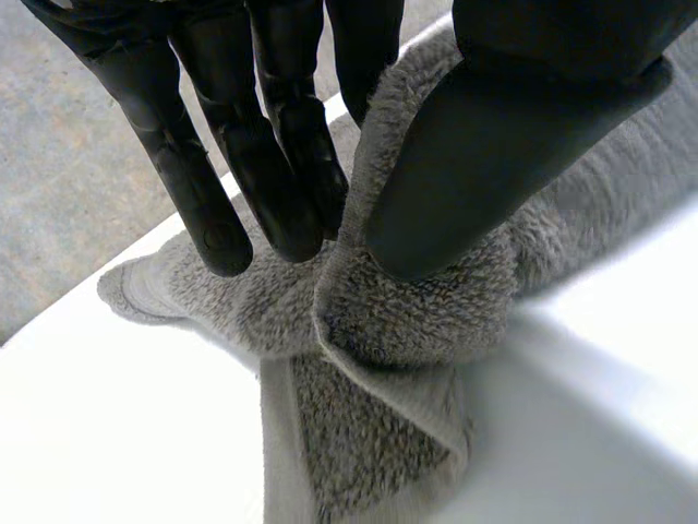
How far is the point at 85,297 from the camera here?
0.486 meters

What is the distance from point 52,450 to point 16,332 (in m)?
0.422

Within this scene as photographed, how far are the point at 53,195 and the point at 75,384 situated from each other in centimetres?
34.7

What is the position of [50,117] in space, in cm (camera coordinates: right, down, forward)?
(-36.0, -17.8, 51.0)

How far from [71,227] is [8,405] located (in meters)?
0.276

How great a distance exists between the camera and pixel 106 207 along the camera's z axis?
563mm

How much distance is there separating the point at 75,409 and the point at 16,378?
0.617 ft

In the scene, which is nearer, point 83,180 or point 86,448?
point 86,448

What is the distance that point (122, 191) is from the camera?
1.854 feet

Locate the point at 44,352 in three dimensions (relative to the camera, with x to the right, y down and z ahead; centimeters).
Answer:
(-29.3, 8.3, 40.6)

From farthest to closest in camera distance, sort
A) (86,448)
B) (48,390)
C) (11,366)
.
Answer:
(11,366)
(48,390)
(86,448)

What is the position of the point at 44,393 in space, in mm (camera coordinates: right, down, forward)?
(-231, 97, 321)

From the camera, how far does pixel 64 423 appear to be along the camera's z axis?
10.17 inches

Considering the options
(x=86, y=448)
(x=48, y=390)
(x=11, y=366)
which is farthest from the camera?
(x=11, y=366)

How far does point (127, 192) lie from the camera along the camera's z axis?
22.33 inches

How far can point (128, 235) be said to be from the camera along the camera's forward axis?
0.582 meters

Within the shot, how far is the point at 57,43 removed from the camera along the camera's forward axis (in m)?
0.492

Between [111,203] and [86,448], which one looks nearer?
[86,448]

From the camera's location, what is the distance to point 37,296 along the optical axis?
562 millimetres

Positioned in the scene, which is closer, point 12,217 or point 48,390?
point 48,390

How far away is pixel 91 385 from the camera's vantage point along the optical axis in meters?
0.279

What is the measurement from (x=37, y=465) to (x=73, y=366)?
0.103m

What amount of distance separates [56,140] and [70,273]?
0.565 ft
